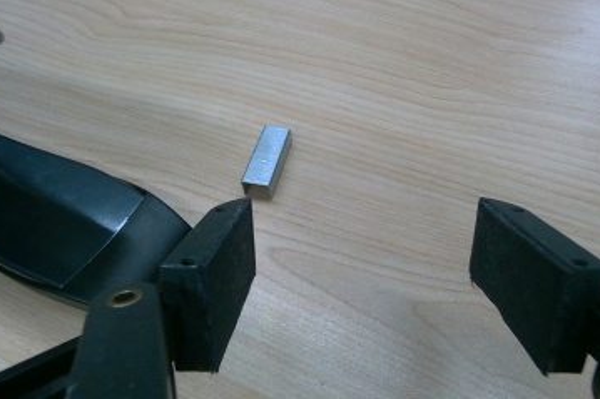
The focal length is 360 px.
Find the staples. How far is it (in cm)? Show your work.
Location: (268, 162)
Endpoints: (251, 156), (283, 167)
Apparent size = sqrt((283 - 251)**2 + (167 - 156)**2) = 34 px
True size ~ 1.5 cm
Depth = focal length * true size / apparent size = 360 * 1.5 / 34 = 15.9 cm
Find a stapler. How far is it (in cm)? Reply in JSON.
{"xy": [52, 224], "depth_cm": 13.6}
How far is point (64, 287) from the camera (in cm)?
12.2
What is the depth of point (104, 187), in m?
0.15
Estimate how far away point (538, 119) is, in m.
0.19
